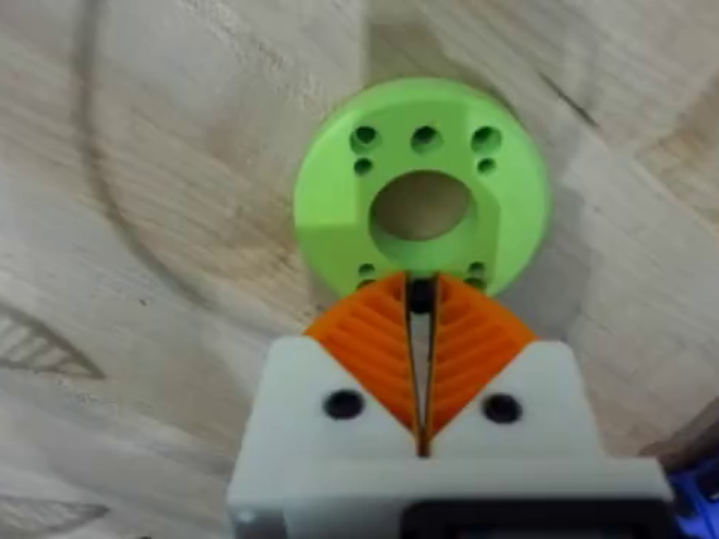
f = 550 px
(1) Let me know the depth of the spot at pixel [179, 51]. Reply in plain English.
Solution: Maybe 17.9 centimeters.
(2) Estimate how far from the lens the spot at pixel [123, 159] is. Reply in plain English.
Solution: Roughly 20.0 centimeters.
(3) How far off is the spot at pixel [622, 301] from whoever took this picture? Reply in plain English.
Solution: Roughly 22.8 centimeters from the viewpoint.
(4) At what distance from the camera does the spot at pixel [283, 237] appear? Reply in plain English.
Solution: 21.5 centimeters.
(5) How far away does the spot at pixel [559, 325] sit from the point where this was shot? Reply in plain English.
Solution: 23.5 centimeters or so.
(6) What's the depth to the spot at pixel [559, 274]? Reply in plain English.
Solution: Roughly 22.1 centimeters.
(7) Give an estimate of the distance between the spot at pixel [559, 274] and the spot at pixel [123, 159]. Reply in plain English.
Solution: 17.1 centimeters or so.
